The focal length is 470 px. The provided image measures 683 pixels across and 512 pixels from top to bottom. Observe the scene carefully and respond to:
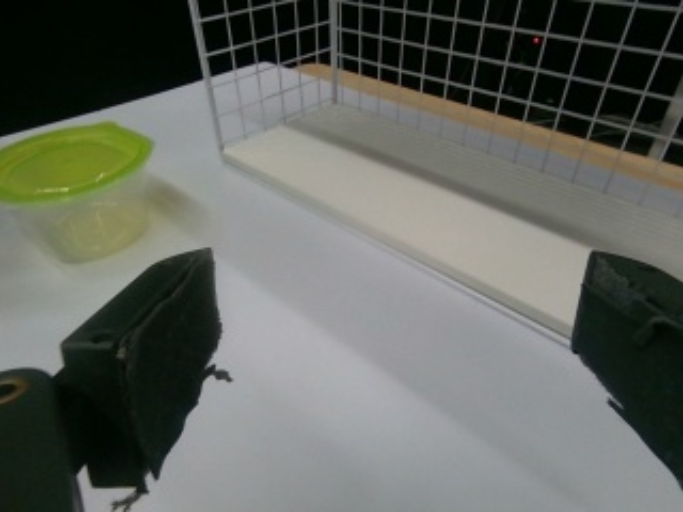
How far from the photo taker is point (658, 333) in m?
0.066

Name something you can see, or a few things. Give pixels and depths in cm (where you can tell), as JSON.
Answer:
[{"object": "white wire basket", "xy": [541, 129]}, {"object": "yellow-green lid", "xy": [65, 186], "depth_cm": 29.7}]

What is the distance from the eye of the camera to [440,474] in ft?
0.675

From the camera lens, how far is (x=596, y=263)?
82 millimetres

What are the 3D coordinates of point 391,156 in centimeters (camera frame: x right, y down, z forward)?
(4.5, -8.8, 41.1)

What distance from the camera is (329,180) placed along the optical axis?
1.254 ft

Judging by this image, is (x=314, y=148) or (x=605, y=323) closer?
(x=605, y=323)

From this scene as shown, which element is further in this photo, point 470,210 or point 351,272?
point 470,210

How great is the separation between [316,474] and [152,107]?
48.3 centimetres

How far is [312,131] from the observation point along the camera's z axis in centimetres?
45.3

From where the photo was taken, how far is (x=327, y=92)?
56.6 centimetres

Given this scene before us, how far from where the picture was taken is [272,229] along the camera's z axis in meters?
0.354

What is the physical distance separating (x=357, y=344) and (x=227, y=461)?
0.302 ft

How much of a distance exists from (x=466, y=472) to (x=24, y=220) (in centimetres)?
35.9

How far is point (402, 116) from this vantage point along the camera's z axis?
1.570 ft

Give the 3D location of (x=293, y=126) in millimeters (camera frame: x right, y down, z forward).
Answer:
(-47, -128, 462)

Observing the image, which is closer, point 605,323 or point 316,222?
point 605,323

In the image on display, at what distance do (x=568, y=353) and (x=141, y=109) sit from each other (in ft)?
1.679
